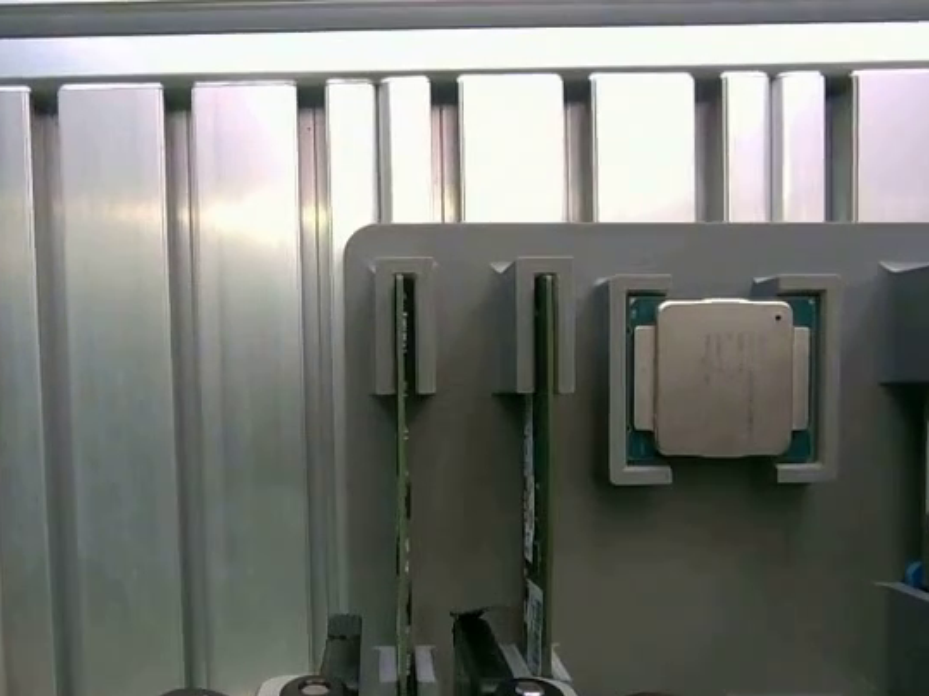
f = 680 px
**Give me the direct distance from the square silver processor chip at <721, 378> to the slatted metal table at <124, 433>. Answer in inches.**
6.8 in

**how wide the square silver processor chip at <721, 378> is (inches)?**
1.5 in

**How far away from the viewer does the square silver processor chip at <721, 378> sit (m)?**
0.184 m

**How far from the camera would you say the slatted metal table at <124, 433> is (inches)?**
8.0 in

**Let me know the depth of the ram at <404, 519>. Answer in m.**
0.183 m

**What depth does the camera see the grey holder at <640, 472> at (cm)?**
18.7 cm

